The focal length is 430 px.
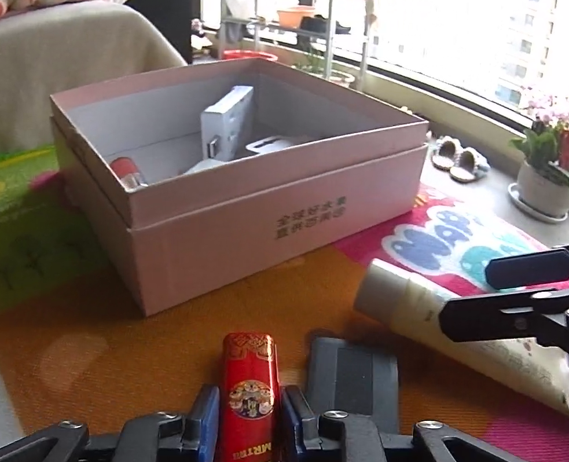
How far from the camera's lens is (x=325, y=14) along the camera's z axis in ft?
6.95

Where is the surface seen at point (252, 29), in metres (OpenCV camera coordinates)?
(-0.187, -1.371, 2.710)

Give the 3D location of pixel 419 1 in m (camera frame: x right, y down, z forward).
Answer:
(0.785, -1.326, 2.150)

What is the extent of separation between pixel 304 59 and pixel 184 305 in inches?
93.65

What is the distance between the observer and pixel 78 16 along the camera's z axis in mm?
365

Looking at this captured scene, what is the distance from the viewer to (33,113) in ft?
1.22

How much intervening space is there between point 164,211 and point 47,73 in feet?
0.98

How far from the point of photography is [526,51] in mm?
1887

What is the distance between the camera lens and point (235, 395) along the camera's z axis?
130mm

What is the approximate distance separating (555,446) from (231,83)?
0.37m

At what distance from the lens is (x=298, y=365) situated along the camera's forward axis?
18.5 cm

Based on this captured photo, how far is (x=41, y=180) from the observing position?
1.034ft

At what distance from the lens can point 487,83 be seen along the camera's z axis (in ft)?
6.82

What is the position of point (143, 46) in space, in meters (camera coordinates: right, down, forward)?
(-0.143, -0.200, 0.415)

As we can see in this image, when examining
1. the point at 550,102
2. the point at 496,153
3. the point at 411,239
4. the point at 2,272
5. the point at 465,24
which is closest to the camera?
the point at 2,272

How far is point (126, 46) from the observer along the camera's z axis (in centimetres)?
40.5

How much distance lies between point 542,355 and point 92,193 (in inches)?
9.86

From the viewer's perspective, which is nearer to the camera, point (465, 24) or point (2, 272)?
point (2, 272)

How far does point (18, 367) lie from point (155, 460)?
0.14 meters

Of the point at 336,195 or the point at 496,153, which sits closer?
the point at 336,195

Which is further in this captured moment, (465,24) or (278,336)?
(465,24)

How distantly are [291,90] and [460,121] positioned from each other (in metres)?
1.83

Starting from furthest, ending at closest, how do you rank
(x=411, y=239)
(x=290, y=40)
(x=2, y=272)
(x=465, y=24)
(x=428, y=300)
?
(x=290, y=40), (x=465, y=24), (x=411, y=239), (x=2, y=272), (x=428, y=300)
